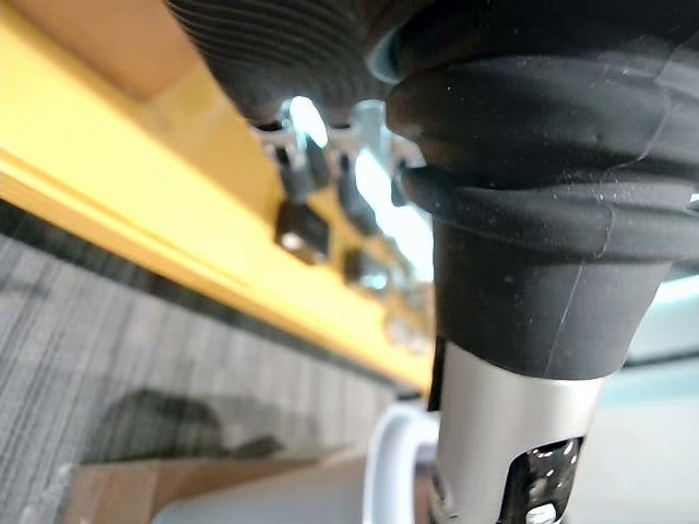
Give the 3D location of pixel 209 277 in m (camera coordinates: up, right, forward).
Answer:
(-0.009, -0.202, 0.442)

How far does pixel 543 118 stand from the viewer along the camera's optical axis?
0.080 metres

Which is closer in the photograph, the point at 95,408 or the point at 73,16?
the point at 73,16

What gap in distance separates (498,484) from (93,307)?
1.847 feet

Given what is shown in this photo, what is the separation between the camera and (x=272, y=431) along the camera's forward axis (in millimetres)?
701

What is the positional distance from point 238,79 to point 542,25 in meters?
0.108

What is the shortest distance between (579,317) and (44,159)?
0.427 m

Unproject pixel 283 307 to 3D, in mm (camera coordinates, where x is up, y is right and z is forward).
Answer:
(-59, -126, 542)

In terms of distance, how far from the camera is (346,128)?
0.171 metres

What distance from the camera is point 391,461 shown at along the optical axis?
21.2cm

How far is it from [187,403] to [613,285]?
24.72 inches

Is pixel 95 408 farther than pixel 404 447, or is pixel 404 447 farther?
pixel 95 408

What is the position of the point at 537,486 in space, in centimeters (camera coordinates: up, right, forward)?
(-9.4, 7.8, 14.5)

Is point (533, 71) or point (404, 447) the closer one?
point (533, 71)

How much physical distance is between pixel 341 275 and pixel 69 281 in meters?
0.442

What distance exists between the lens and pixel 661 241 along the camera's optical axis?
89 mm

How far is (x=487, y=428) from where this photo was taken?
143 millimetres

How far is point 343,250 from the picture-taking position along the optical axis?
73.9 centimetres

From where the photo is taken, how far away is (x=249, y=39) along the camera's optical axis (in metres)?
0.118

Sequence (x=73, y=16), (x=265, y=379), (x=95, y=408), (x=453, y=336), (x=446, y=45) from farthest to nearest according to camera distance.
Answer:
(x=265, y=379) → (x=95, y=408) → (x=73, y=16) → (x=453, y=336) → (x=446, y=45)

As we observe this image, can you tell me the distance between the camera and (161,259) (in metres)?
0.401

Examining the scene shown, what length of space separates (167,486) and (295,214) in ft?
1.318

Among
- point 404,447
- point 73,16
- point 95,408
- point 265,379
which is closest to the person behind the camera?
point 404,447
